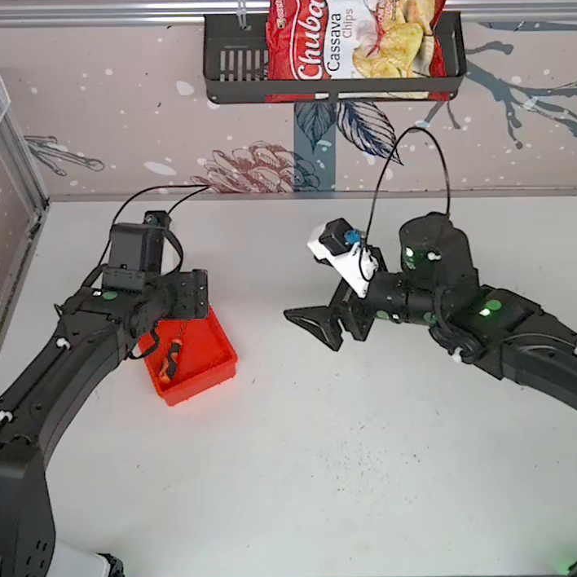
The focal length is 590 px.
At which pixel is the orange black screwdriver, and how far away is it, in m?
(168, 372), 0.954 m
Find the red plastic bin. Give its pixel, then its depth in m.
(203, 365), 0.945 m
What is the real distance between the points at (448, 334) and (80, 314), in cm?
37.7
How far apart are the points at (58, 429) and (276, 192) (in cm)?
83.6
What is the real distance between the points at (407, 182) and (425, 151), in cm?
8.2
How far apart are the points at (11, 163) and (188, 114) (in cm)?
37.3
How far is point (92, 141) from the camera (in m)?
1.179
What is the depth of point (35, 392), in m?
0.505
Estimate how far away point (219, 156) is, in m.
1.209
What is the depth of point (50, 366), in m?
0.528
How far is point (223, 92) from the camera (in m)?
0.938
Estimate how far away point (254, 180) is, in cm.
125.2
